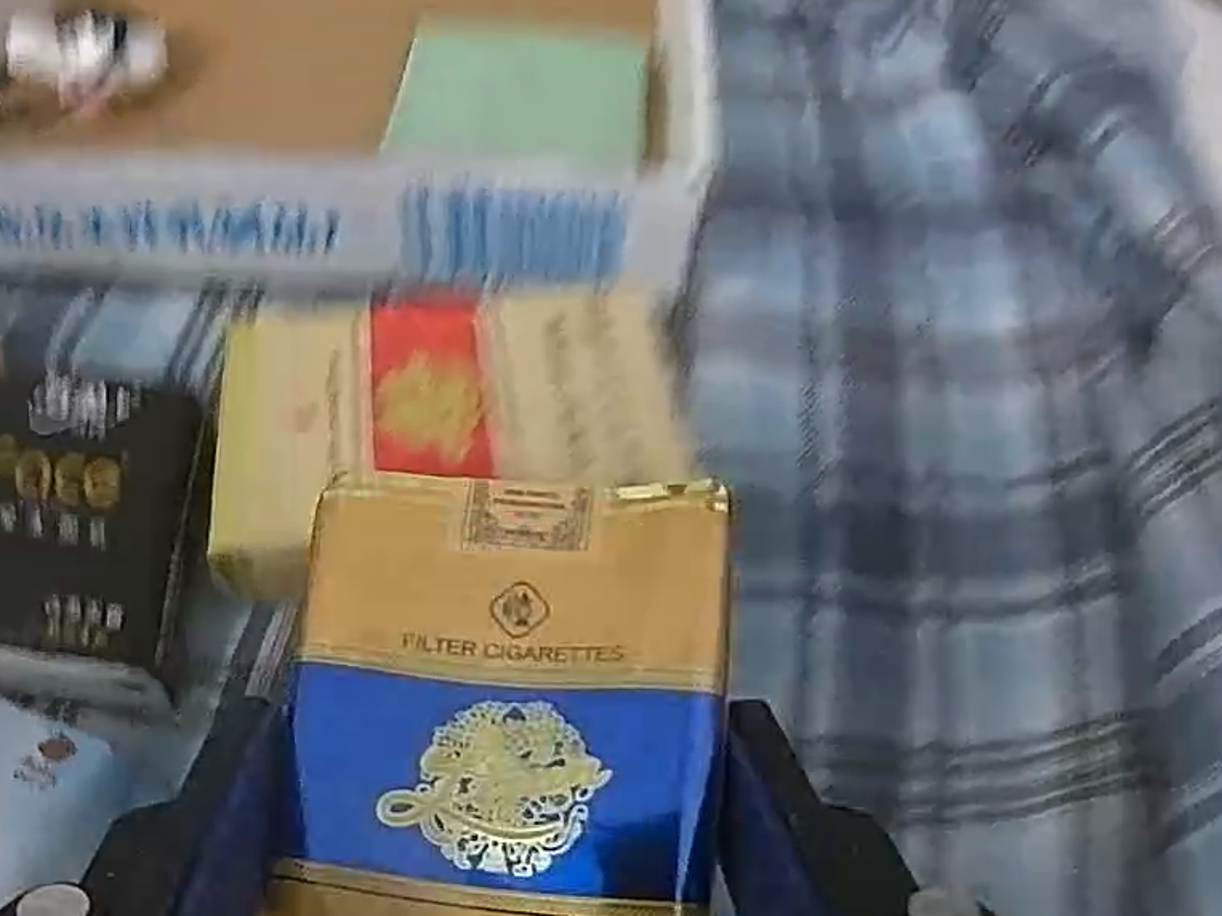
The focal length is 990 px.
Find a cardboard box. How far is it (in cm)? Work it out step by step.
Position in the image: (519, 385)
Opposite edges: (215, 471), (660, 347)
Apparent size = sqrt((660 - 215)^2 + (471 - 347)^2) = 462 px
True size ≈ 8.8 cm
Depth = focal length * true size / apparent size = 990 * 8.8 / 462 = 18.9 cm
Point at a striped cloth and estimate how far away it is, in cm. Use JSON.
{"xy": [1089, 601], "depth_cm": 17.6}
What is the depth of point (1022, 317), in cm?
22.2
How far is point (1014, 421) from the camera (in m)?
0.205
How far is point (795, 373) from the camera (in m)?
0.215
